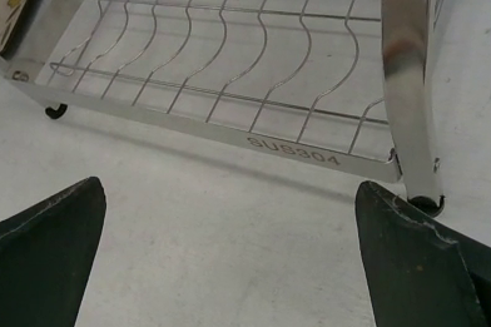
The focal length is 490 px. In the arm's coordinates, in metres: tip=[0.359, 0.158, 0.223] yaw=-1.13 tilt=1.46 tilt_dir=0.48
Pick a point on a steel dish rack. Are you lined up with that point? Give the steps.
Steel dish rack: at (217, 14)
Going straight down, the gripper lands at: (361, 325)
Offset right in the picture: about -0.106 m
Offset up in the picture: about 0.302 m
Picture right, in the arm's axes = (cos(yaw), sin(yaw)) = (cos(-1.13), sin(-1.13)) = (0.427, -0.904)
Picture up, in the arm's axes = (-sin(yaw), cos(yaw)) = (0.904, 0.427)
Move = offset right * picture right + offset up * picture up = -0.106 * (0.427, -0.904) + 0.302 * (0.904, 0.427) = (0.228, 0.225) m
Goal = tip + move = (0.359, 0.158) + (0.228, 0.225) = (0.587, 0.383) m
Distance to move = sqrt(0.228^2 + 0.225^2) = 0.320 m
Lined up (within 0.02 m)? 0.320 >= 0.02, so no
